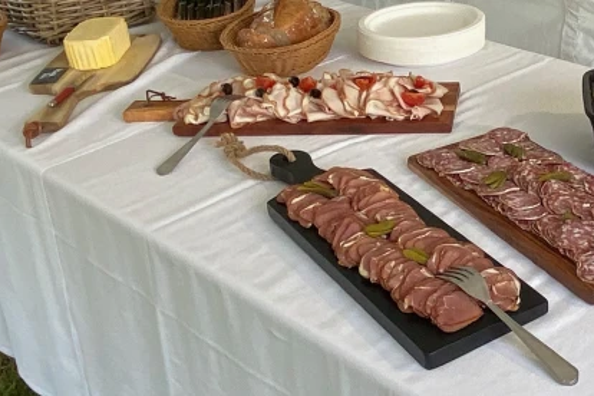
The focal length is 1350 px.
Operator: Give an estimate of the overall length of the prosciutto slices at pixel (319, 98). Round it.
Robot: 42 centimeters
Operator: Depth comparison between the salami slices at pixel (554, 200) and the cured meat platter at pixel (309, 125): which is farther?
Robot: the cured meat platter
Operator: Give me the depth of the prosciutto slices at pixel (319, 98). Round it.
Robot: 208 centimeters
